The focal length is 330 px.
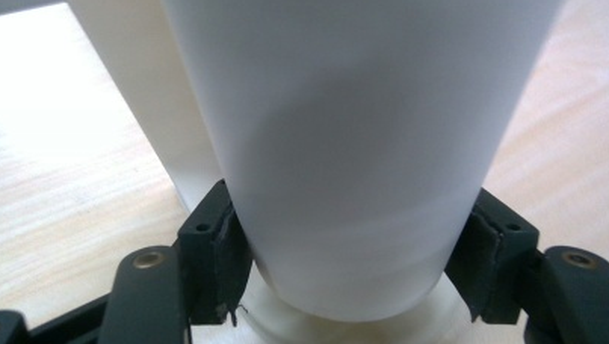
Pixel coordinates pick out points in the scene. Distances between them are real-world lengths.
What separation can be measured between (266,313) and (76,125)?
0.600 ft

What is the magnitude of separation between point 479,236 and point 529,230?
1.0cm

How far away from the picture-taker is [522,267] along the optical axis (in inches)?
2.69

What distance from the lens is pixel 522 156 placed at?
0.166 meters

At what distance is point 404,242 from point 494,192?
0.117 m

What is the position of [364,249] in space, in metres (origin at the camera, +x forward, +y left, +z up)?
(0.061, -0.011, -0.015)

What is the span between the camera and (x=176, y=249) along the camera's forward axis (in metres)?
0.071

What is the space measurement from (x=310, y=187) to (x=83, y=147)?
0.201 metres

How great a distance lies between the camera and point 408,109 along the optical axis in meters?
0.042

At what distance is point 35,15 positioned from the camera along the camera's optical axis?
0.337 m

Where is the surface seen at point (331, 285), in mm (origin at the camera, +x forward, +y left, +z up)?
(71, -6, -25)

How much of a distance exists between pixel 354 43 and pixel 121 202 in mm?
169

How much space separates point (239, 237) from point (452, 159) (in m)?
0.054

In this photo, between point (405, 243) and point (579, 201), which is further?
point (579, 201)

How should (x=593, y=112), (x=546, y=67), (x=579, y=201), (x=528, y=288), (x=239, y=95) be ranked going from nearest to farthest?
(x=239, y=95) → (x=528, y=288) → (x=579, y=201) → (x=593, y=112) → (x=546, y=67)

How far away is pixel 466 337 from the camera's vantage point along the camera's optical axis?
0.115 metres

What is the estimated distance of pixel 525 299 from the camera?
0.220 feet

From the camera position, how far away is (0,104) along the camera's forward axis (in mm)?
238

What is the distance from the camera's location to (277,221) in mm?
61

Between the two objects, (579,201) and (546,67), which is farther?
(546,67)

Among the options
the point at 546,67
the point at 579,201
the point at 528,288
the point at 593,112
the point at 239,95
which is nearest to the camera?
the point at 239,95

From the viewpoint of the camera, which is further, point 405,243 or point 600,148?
point 600,148

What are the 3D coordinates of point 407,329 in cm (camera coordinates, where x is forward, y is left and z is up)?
(11.5, -3.7, -5.7)
